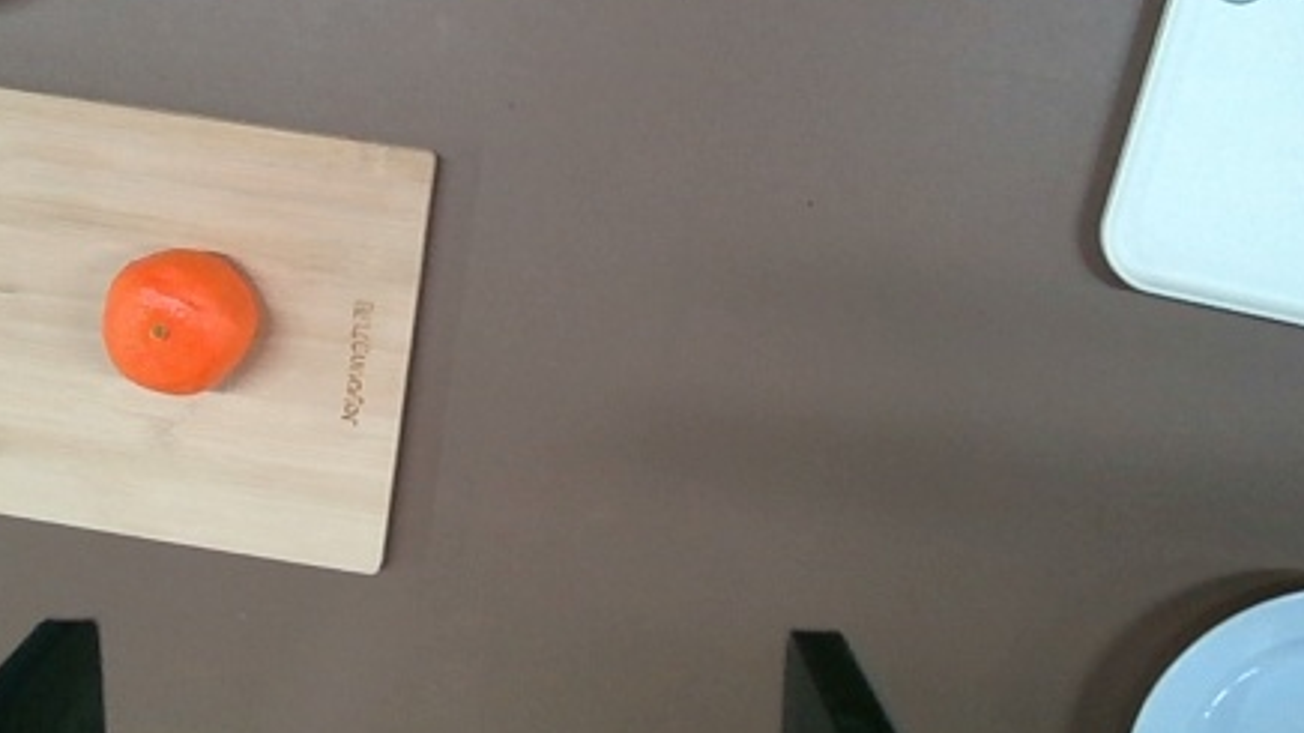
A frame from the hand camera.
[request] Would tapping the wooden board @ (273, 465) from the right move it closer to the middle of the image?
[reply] no
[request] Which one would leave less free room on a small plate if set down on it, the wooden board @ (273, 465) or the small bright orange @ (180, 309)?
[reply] the wooden board
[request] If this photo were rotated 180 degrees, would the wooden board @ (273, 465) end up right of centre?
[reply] yes
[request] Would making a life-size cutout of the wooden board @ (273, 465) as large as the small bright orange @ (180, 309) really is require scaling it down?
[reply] yes
